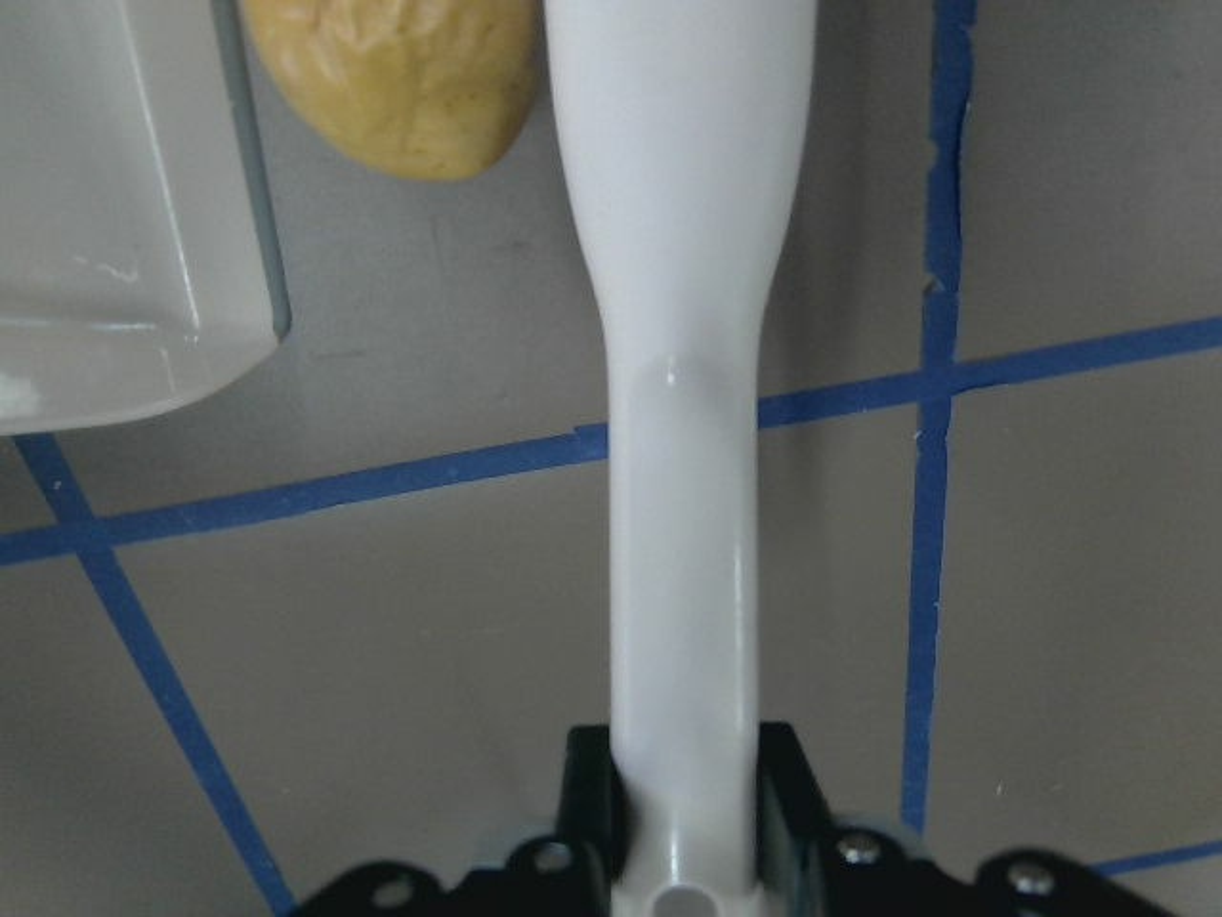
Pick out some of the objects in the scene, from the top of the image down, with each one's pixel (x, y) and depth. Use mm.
1. yellow potato: [403, 88]; 152 mm
2. white tray: [140, 272]; 206 mm

